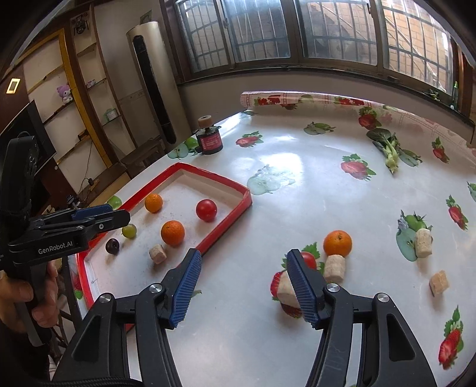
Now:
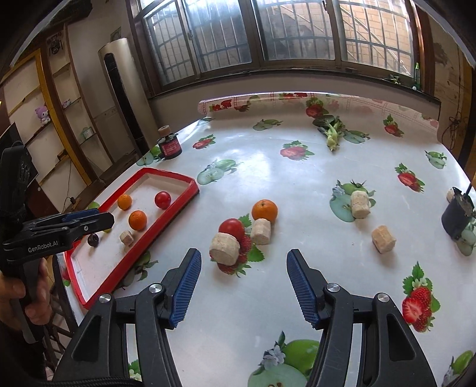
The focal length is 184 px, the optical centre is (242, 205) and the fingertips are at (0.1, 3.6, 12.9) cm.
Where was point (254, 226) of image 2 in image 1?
[328, 264]
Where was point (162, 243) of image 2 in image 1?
[207, 268]
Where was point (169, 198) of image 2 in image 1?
[215, 209]
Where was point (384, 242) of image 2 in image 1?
[441, 287]
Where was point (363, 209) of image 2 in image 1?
[427, 250]
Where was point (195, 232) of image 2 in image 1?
[251, 259]
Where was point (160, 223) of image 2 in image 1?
[206, 243]
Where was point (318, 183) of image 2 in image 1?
[384, 212]
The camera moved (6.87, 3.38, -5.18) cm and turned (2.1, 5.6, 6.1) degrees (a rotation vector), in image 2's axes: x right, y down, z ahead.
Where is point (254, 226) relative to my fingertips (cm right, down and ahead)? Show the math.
In image 1: (328, 264)
Lens distortion: too large to triangulate
Depth ≈ 23.5 cm
Right of the camera = (x − centre x) × depth ÷ focal length = (254 − 242) × 23.5 ÷ 184 = 1.5 cm
Down from the camera = (y − centre y) × depth ÷ focal length = (226 − 205) × 23.5 ÷ 184 = 2.7 cm
Offset = (right, down, depth) − fingertips = (1.5, 2.7, 23.5) − (0.1, 3.6, 12.9) = (1.4, -0.9, 10.6) cm
Between the fingers? no
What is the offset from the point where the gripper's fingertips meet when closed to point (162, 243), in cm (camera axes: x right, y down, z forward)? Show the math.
In image 1: (207, 268)
Lens distortion: small
Corrected for the turn = (207, 268) rotated by (-2.1, -5.6, -6.1) degrees = (195, 282)
Disparity in y = 282 − 243 = 39 px
Pixels from centre = 282 − 205 = 77 px
Depth = (focal length × move down − pixels from centre × move ahead) ÷ disparity = (184 × 3.38 − 77 × (-5.18)) ÷ 39 = (621.92 − (-398.86)) ÷ 39 = 1020.78 ÷ 39 = 26.2 cm
Right of the camera ≈ -12.5 cm
Down from the camera ≈ 6.0 cm
Offset = (right, down, depth) − fingertips = (-12.5, 6.0, 26.2) − (0.1, 3.6, 12.9) = (-12.6, 2.4, 13.3) cm
Between the fingers? no
